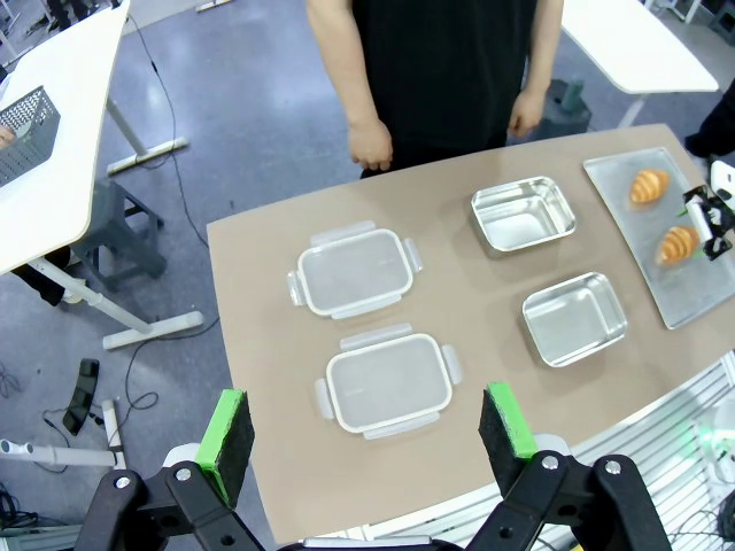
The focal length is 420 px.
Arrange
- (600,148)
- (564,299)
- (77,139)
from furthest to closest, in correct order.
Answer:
(77,139)
(600,148)
(564,299)

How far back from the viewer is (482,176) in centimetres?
80.7

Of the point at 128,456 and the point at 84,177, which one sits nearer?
the point at 84,177

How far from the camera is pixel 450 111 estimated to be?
0.791m

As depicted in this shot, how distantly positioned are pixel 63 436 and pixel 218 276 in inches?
59.18

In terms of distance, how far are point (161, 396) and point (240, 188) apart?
3.300ft

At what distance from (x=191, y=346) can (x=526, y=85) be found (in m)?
1.515

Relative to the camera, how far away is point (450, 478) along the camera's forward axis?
59.7cm

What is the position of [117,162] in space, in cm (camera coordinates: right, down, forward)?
(-136.7, -65.4, 193.4)

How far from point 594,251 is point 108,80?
1.420 m

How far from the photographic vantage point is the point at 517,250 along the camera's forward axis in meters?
0.707

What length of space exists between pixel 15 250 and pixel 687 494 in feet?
5.691

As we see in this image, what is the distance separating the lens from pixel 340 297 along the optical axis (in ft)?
2.329

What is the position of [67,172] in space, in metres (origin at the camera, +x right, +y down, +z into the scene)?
(-0.791, -0.288, 0.870)

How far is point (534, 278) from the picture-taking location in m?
0.722

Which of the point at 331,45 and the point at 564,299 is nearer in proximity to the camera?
the point at 331,45

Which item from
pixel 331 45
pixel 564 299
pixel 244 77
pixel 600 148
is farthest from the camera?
pixel 244 77

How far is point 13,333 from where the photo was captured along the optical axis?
162.7cm

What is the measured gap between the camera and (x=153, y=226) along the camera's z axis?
1.703 m

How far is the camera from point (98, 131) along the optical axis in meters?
0.927

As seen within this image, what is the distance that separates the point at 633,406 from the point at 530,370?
8.77 inches

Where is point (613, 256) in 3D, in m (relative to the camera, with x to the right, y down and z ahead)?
(0.495, -0.051, 0.736)

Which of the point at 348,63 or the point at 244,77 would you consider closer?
the point at 348,63
